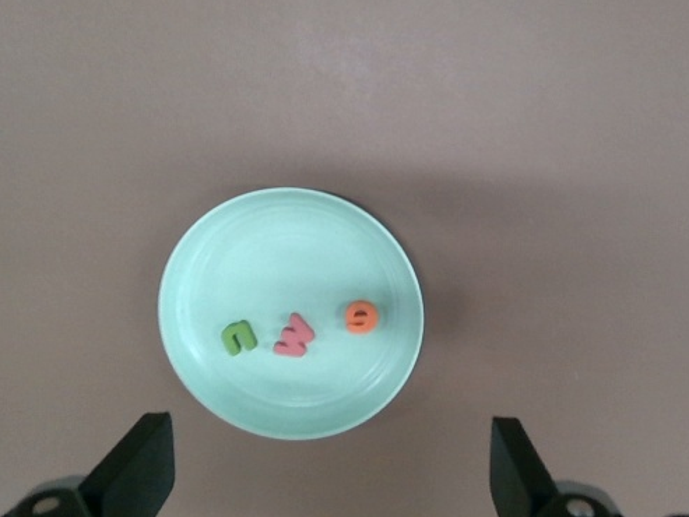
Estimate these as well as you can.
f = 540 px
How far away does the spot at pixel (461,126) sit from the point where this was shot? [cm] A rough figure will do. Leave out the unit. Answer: 39
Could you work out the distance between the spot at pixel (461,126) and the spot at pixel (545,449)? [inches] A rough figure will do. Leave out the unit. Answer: 11
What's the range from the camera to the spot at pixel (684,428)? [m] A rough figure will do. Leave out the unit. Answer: 0.43
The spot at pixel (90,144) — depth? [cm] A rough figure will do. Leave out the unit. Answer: 42
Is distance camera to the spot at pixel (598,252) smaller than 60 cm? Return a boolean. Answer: True
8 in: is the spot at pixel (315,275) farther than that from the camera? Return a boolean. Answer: True
